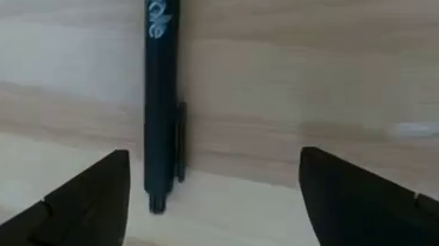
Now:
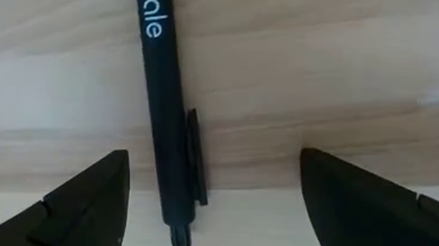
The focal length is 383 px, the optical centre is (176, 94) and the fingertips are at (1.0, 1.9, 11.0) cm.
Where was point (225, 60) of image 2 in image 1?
[220, 64]
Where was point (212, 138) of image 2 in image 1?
[197, 129]
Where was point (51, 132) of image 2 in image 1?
[55, 93]
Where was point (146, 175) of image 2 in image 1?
[133, 146]
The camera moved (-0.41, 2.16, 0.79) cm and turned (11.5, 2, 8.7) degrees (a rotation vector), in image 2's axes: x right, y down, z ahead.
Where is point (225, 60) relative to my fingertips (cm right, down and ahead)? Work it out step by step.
Match in image 1: (220, 64)
Lens distortion: small
Corrected for the turn = (220, 64) rotated by (-11.5, -2, -8.7) degrees = (207, 136)
Parallax in y = 136 - 60 = 76 px
Pixels from centre = 136 - 94 = 42 px
Depth = (focal length * move down - pixels from centre * move ahead) / parallax = (383 * 2.16 - 42 * 0.79) / 76 = (827.28 - 33.18) / 76 = 794.1 / 76 = 10.4 cm
Right of the camera = (x - centre x) * depth / focal length = (225 - 176) * 10.4 / 383 = 1.3 cm
Down from the camera = (y - centre y) * depth / focal length = (60 - 94) * 10.4 / 383 = -0.9 cm
From the fingertips = (right, down, depth) - fingertips = (1.3, -0.9, 10.4) - (1.0, 1.9, 11.0) = (0.3, -2.8, -0.6) cm
Between the fingers? no
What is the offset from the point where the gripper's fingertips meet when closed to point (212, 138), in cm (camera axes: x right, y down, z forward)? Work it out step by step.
Match in image 1: (197, 129)
Lens distortion: small
Corrected for the turn = (197, 129) rotated by (-11.5, -2, -8.7) degrees = (195, 206)
Parallax in y = 206 - 138 = 68 px
Pixels from centre = 206 - 94 = 112 px
Depth = (focal length * move down - pixels from centre * move ahead) / parallax = (383 * 2.16 - 112 * 0.79) / 68 = (827.28 - 88.48) / 68 = 738.8 / 68 = 10.9 cm
Right of the camera = (x - centre x) * depth / focal length = (212 - 176) * 10.9 / 383 = 1.0 cm
Down from the camera = (y - centre y) * depth / focal length = (138 - 94) * 10.9 / 383 = 1.3 cm
From the fingertips = (right, down, depth) - fingertips = (1.0, 1.3, 10.9) - (1.0, 1.9, 11.0) = (0.0, -0.6, -0.1) cm
Between the fingers? yes
